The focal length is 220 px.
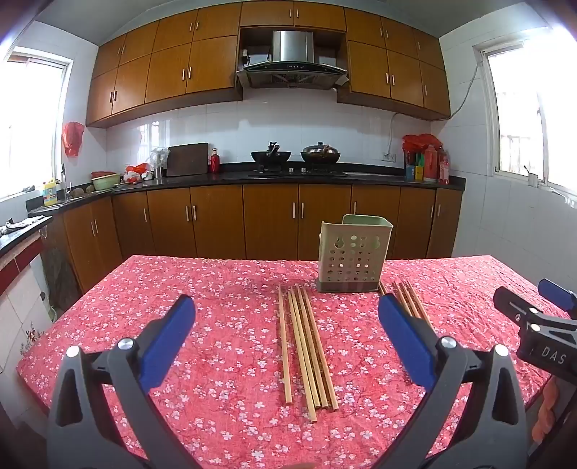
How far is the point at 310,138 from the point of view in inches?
72.24

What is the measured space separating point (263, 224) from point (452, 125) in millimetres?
1990

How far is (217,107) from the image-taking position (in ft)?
5.55

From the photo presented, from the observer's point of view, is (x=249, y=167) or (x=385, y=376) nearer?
(x=385, y=376)

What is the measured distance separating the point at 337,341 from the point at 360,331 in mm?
43

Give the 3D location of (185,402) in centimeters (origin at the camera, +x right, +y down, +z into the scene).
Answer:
(-11.4, 18.7, 17.5)

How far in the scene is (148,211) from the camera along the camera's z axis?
1390mm

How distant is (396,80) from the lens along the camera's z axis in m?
1.36

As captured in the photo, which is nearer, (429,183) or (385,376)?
(385,376)

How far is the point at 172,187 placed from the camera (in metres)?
1.35

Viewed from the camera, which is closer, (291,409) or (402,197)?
(291,409)

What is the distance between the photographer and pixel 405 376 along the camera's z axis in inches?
8.26

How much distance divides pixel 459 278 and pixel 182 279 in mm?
662

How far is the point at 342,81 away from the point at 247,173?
1099 mm

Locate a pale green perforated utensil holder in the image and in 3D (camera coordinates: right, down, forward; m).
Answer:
(352,254), at (0.115, 0.035, 0.382)

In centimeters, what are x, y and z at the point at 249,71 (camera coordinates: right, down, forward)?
(-27.6, -118.3, 126.5)

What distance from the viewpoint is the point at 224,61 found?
1.25 m

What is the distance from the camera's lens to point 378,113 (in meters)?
1.78

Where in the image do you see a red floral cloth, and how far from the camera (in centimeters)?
[198,289], 40.7 centimeters

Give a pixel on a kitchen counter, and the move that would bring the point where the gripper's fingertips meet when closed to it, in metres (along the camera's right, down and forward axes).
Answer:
[289,177], offset (0.009, -0.411, 1.275)
